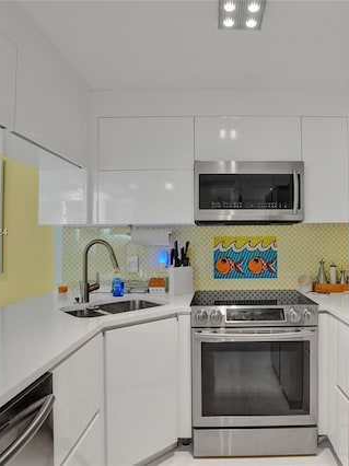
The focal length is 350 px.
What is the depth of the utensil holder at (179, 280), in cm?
264.5
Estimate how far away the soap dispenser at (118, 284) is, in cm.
253.1
